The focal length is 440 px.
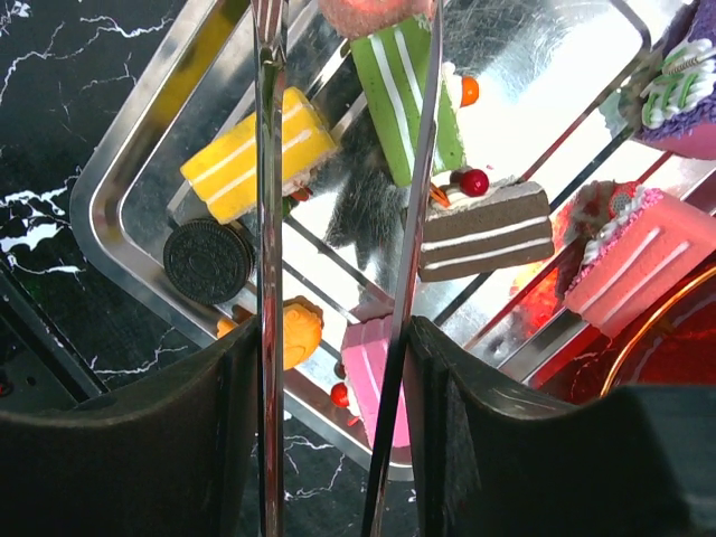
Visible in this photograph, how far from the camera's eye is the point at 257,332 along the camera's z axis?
0.422ft

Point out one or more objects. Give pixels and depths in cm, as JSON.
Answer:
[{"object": "green sweet", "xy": [403, 91], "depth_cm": 18.3}]

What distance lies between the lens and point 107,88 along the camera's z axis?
21.8cm

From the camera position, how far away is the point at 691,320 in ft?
0.748

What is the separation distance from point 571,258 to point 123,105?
237mm

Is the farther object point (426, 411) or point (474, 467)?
point (426, 411)

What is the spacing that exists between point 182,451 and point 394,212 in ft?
0.571

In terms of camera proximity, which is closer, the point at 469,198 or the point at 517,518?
the point at 517,518

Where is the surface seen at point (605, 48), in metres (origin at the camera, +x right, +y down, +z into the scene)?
(0.113, -0.103, 0.200)

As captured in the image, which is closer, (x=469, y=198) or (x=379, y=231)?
(x=469, y=198)

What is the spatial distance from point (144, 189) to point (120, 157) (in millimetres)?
20

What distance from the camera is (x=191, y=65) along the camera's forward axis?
207 mm

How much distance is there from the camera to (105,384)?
0.271 meters

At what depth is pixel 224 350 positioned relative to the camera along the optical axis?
10.5 cm

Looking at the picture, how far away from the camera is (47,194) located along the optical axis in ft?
0.776

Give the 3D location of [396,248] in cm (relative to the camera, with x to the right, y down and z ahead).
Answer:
(2.0, -1.3, 23.3)

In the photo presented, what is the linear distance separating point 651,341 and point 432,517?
18.8cm

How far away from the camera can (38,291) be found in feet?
0.835
